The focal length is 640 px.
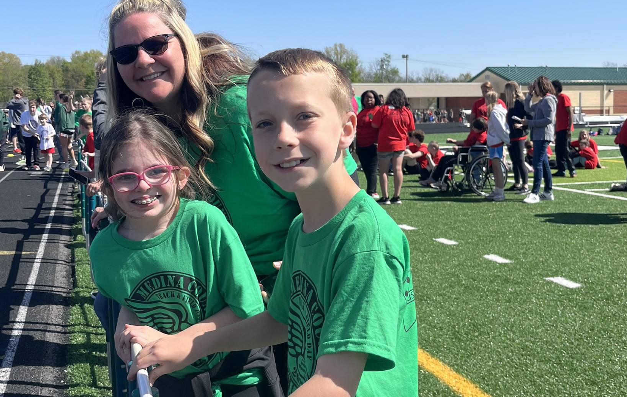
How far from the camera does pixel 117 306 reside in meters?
2.39

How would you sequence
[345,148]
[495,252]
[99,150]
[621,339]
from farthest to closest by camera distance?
[495,252]
[621,339]
[99,150]
[345,148]

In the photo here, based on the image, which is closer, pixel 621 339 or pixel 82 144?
pixel 621 339

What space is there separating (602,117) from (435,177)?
35601mm

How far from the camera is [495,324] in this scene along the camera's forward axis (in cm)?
497

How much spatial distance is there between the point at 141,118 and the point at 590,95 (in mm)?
74273

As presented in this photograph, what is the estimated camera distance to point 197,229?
6.34 feet

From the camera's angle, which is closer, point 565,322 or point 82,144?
point 565,322

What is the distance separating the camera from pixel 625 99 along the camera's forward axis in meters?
70.7

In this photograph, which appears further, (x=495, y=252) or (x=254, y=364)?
(x=495, y=252)

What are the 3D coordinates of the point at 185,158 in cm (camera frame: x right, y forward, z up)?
(-42, 207, 13)

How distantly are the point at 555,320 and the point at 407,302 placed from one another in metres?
4.17

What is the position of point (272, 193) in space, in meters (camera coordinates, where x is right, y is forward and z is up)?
(-0.13, 2.05, 0.01)

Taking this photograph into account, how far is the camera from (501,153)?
36.8 ft

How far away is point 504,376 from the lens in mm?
4009

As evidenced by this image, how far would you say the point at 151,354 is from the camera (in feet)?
4.68

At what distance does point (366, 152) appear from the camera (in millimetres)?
11567

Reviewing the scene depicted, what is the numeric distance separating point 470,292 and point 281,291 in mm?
4641

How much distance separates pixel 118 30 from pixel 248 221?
0.79m

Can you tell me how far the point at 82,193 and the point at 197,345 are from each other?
7839mm

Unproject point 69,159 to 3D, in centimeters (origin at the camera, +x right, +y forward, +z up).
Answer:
(-752, 1980, 120)

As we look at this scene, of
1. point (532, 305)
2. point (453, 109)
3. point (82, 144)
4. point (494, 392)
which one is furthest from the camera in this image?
point (453, 109)

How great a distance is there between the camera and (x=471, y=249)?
7.65 meters
